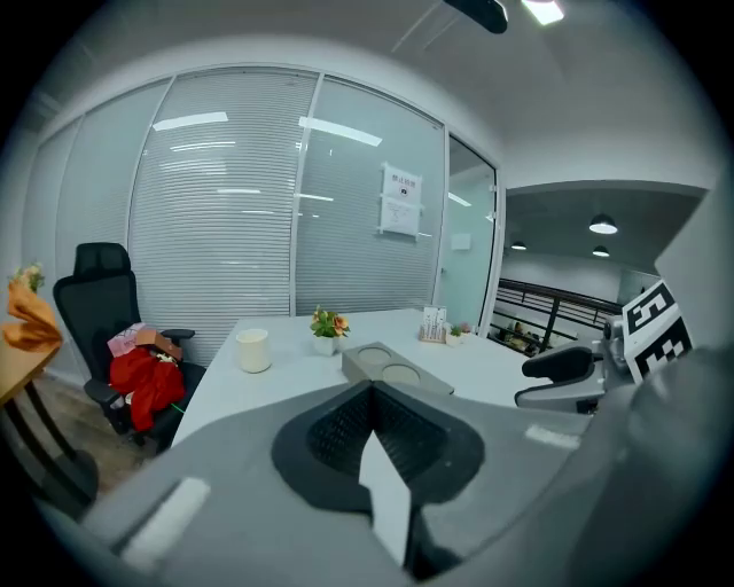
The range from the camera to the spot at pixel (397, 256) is 116.9 cm.
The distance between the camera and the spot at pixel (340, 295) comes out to 106.6 cm.
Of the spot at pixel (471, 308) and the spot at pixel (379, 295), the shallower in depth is the spot at pixel (379, 295).
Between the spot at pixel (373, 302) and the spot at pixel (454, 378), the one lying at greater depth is the spot at pixel (373, 302).
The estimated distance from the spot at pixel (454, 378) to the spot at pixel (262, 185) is 118.4 cm.
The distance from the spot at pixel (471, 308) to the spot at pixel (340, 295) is 167.7 cm.
